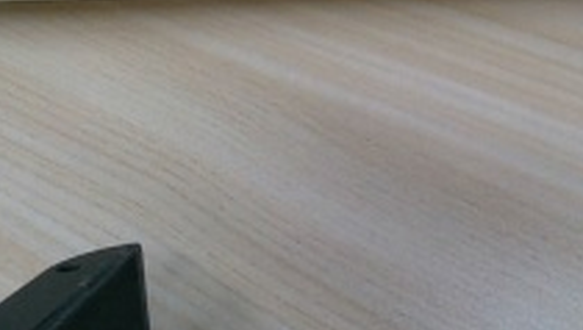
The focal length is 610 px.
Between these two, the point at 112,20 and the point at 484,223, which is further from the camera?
the point at 112,20

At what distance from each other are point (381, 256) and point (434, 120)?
1.40 inches

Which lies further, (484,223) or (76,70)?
(76,70)

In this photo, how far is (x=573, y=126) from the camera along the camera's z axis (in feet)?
0.423

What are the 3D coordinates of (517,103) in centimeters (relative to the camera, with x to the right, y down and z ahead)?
(5.2, -1.4, 13.4)

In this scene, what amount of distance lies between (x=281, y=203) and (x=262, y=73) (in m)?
0.037

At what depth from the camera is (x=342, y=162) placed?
0.440 feet

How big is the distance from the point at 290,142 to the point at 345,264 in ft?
0.108

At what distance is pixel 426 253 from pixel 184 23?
3.51 inches

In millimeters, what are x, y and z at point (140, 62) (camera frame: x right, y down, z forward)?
(-37, -25, 160)

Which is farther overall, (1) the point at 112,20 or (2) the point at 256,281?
(1) the point at 112,20

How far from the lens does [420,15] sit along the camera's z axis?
153 millimetres

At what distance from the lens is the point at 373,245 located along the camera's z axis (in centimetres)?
12.2

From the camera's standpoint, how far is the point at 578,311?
0.107m

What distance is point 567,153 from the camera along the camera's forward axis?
0.125 meters

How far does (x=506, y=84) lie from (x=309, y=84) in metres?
0.047

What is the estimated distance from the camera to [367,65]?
0.484 ft

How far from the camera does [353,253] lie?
0.400 ft

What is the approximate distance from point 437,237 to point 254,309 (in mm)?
40

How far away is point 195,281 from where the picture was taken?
12.5 cm

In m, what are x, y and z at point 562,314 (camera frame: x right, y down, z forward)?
(0.052, 0.029, 0.108)
